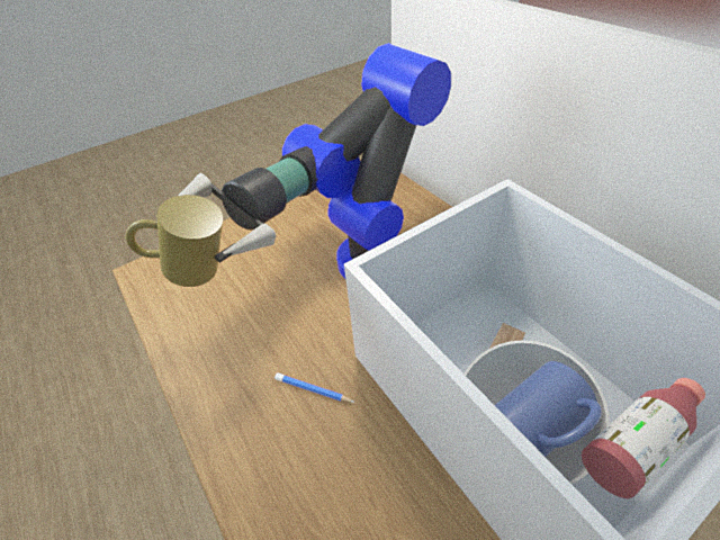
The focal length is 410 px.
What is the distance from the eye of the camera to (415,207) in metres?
0.95

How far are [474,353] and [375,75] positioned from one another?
462 millimetres

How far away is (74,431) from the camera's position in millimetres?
1607

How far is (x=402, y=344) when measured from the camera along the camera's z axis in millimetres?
482

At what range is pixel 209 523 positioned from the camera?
4.461 ft

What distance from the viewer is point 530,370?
547 millimetres

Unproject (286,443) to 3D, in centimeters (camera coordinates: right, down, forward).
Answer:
(-10.6, 25.1, 59.3)

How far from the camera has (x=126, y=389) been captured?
5.638 feet

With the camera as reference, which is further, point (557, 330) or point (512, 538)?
point (557, 330)

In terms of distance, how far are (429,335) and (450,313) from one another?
0.207 ft

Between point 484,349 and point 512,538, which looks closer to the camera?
point 512,538

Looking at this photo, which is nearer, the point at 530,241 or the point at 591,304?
the point at 591,304

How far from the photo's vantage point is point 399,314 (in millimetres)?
467

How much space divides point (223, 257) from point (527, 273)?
473mm

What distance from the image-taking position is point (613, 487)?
16.10 inches

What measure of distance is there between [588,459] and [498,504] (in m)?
0.11

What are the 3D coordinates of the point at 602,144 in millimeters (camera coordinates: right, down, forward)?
(396, -205, 669)
